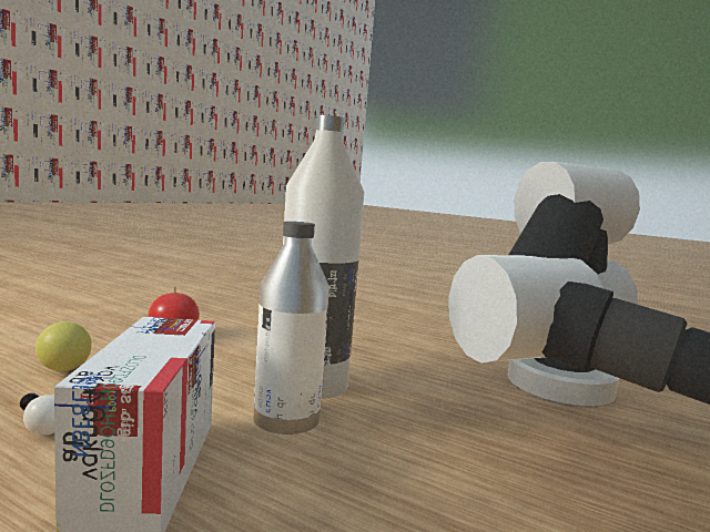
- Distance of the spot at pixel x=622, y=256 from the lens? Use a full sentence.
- By my estimate, the spot at pixel x=622, y=256 is 94.9 in from the camera.
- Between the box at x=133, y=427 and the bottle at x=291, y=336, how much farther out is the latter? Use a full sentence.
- The bottle at x=291, y=336 is more remote from the camera than the box at x=133, y=427 by 6.1 in.
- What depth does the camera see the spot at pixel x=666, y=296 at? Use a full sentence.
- In this image, the depth of the spot at pixel x=666, y=296 is roughly 56.4 in.
